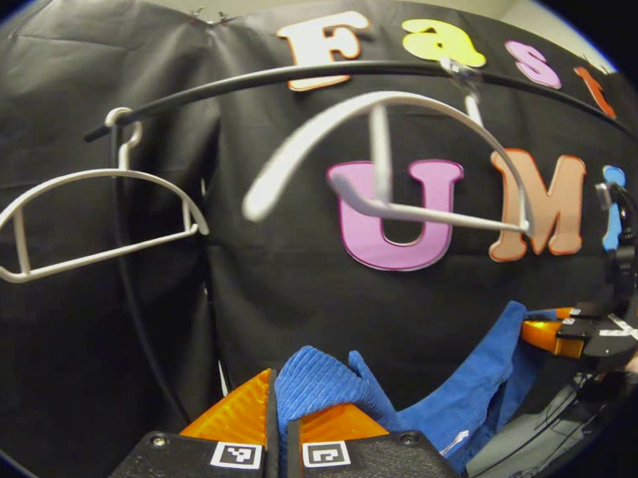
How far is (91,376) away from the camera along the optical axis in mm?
266

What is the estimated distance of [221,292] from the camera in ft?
2.24

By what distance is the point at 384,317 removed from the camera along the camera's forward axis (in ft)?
2.08

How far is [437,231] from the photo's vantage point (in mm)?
576

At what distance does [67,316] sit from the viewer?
252 millimetres

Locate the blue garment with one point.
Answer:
(325,383)

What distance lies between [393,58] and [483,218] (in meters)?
0.49

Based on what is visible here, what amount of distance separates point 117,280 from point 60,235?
0.14 m

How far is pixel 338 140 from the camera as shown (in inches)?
22.87

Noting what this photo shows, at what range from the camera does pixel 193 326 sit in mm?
615

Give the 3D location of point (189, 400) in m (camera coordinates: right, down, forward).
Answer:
(-0.333, 0.498, 0.536)

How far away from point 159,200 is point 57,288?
300mm

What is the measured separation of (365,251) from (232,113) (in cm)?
53.1

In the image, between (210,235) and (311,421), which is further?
(210,235)

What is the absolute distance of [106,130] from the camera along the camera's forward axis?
0.21 meters

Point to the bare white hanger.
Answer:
[393, 153]

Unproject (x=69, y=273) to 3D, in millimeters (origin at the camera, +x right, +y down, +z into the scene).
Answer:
(-365, 55, 264)

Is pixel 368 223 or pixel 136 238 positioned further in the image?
pixel 368 223
